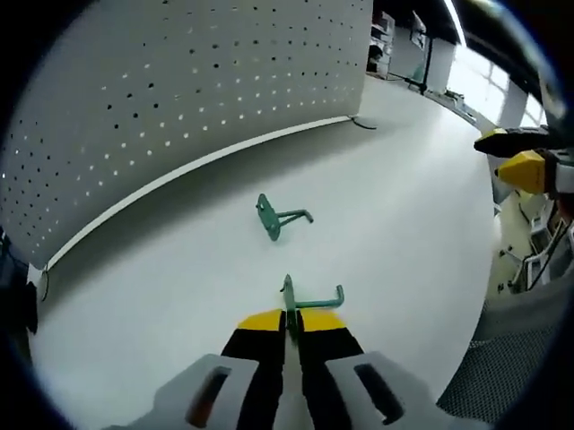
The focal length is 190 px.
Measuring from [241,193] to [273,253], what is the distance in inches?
3.12

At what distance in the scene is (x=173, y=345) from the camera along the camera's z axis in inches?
3.92

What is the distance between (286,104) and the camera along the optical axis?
0.246 metres

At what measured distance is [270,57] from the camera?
176mm

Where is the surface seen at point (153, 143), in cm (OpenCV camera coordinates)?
(-15.7, -9.0, 16.8)

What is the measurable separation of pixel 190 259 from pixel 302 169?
15.9cm

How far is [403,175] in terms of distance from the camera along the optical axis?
0.230m

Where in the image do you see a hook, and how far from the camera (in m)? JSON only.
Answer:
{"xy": [313, 304], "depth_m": 0.124}

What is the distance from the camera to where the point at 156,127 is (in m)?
0.158

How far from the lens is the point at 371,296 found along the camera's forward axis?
0.424 ft

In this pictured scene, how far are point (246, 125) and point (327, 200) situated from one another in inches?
6.04

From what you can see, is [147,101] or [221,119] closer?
[147,101]

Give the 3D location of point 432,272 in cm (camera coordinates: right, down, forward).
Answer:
(13.8, 5.0, 13.8)

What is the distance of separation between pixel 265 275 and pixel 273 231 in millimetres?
36

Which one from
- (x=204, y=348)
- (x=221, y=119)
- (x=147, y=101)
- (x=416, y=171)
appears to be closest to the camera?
(x=204, y=348)

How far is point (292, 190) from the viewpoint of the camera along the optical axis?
0.657 ft

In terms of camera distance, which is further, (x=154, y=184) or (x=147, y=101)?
(x=154, y=184)

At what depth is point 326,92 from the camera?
0.882 ft
